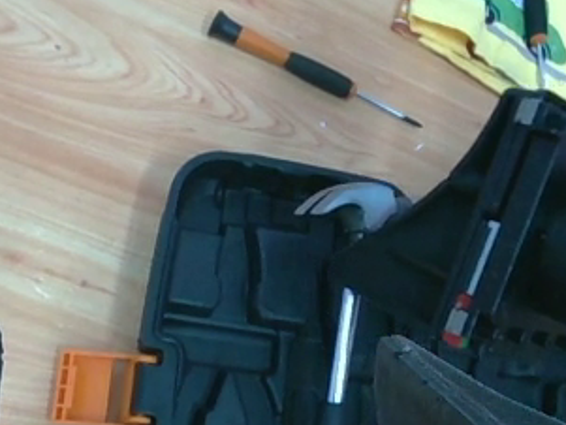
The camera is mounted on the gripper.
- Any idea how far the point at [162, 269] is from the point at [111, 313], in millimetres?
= 43
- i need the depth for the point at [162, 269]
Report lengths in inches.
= 13.6
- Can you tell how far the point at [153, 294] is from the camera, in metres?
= 0.340
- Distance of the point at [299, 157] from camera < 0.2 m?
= no
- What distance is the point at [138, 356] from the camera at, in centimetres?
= 33.3
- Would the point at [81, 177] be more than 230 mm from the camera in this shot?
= yes
